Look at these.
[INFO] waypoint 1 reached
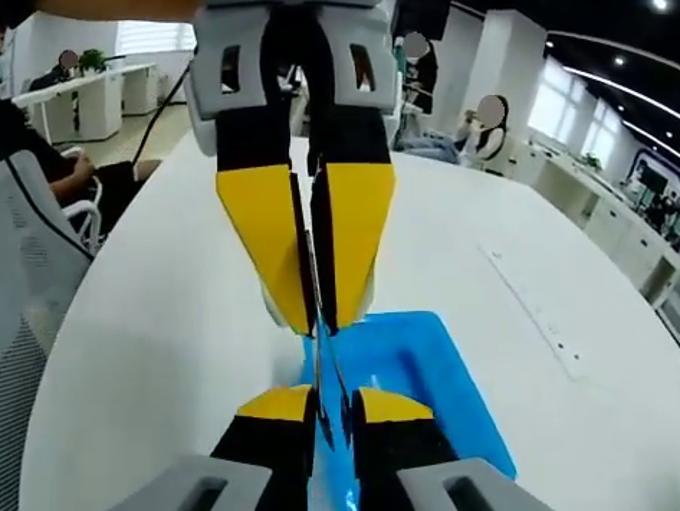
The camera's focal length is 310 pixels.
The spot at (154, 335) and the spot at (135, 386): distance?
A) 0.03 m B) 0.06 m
B

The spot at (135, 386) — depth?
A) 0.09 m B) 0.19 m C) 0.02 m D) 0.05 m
B

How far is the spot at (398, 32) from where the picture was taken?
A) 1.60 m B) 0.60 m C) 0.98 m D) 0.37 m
A

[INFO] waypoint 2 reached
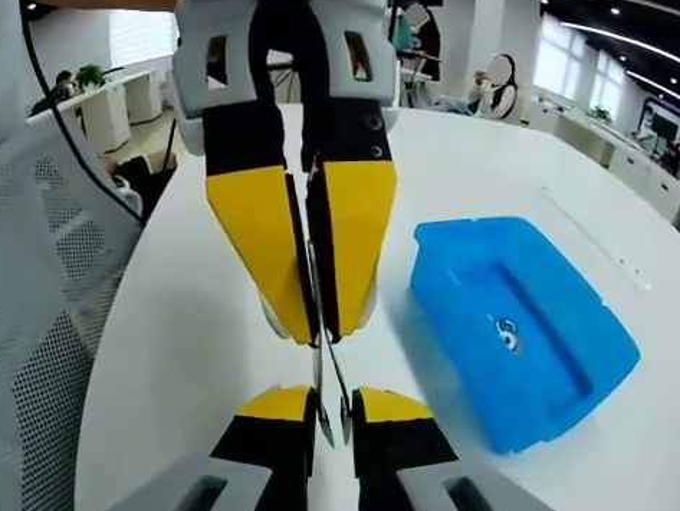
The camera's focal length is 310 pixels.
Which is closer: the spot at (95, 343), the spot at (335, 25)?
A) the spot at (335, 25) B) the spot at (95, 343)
A

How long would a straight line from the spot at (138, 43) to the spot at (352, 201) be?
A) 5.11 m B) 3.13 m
A

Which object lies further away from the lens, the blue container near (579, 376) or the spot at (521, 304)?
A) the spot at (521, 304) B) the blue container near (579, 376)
A

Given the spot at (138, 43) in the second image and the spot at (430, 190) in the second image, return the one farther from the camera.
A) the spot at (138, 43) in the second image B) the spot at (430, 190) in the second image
A

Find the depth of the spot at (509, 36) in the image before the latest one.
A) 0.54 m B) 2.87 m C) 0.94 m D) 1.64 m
B

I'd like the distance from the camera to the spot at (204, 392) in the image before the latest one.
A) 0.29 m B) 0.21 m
B

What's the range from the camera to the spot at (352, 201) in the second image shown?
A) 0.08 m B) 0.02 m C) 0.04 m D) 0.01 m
A

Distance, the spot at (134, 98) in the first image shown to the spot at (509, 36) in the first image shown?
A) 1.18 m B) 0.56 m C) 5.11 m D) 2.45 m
C

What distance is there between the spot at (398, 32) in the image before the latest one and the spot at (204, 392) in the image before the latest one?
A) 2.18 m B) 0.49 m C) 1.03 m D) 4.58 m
A

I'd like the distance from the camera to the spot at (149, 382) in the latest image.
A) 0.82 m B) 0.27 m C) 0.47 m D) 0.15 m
D

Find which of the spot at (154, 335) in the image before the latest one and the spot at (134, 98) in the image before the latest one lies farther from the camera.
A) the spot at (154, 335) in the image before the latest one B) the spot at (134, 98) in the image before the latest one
B

